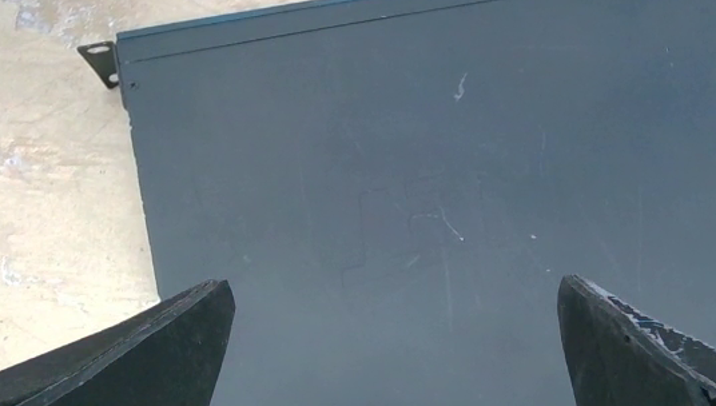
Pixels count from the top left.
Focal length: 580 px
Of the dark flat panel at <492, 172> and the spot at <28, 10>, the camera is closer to the dark flat panel at <492, 172>.
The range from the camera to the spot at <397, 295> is 30.5 cm.
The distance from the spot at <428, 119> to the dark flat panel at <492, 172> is 4.9 cm.
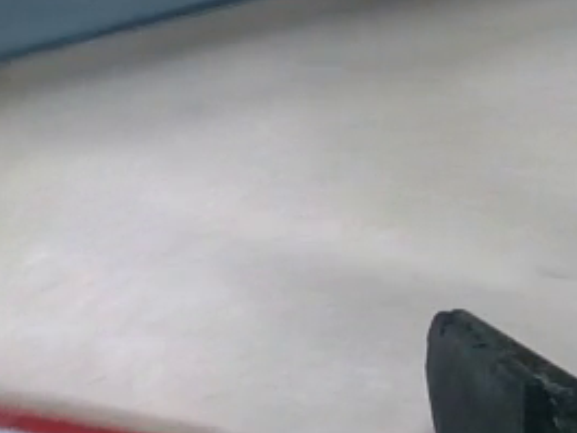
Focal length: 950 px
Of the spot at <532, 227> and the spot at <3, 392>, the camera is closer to the spot at <532, 227>.
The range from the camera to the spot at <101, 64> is 23.0 cm.
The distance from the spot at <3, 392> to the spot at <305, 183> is 10.3 cm.
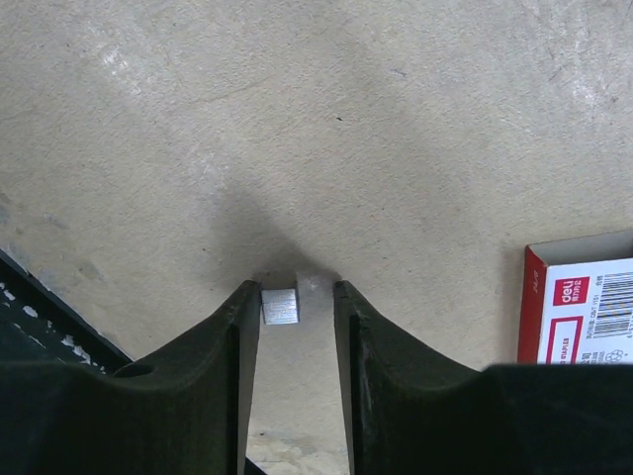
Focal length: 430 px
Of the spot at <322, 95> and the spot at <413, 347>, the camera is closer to the spot at <413, 347>.
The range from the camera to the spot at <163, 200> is 13.6 cm.
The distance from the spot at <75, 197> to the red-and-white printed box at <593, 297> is 16.8 cm.
